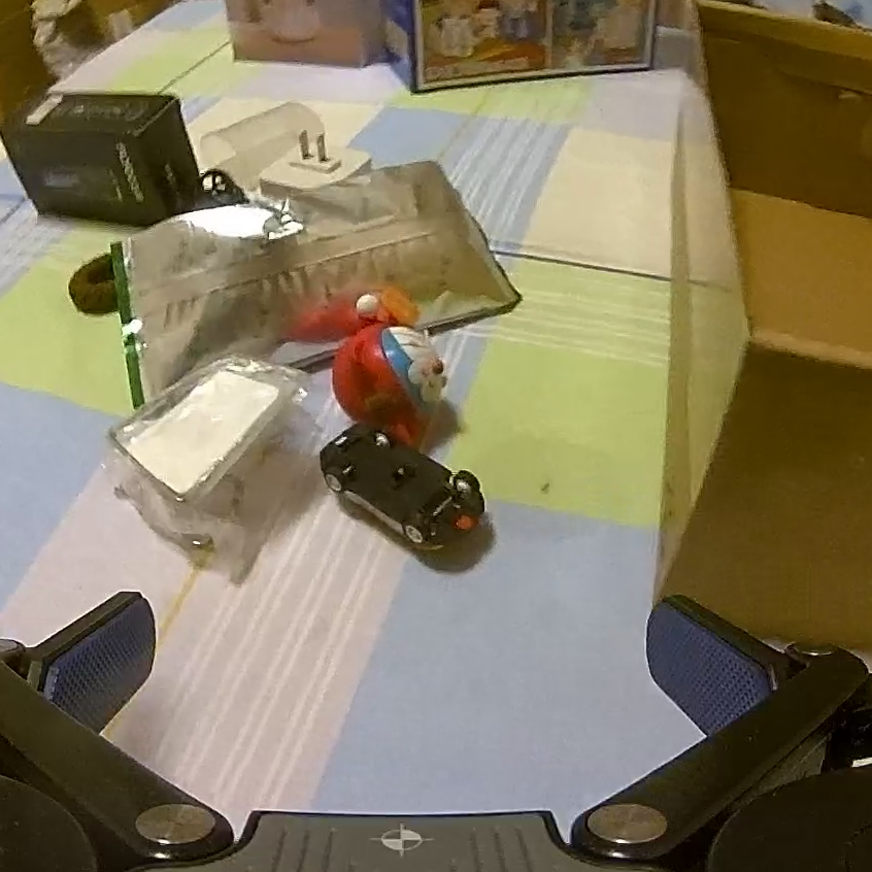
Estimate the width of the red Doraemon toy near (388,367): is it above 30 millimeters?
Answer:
Yes
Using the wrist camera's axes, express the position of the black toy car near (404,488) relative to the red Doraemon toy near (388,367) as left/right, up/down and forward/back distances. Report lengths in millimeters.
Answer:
6 millimeters to the right, 46 millimeters down, 15 millimeters back
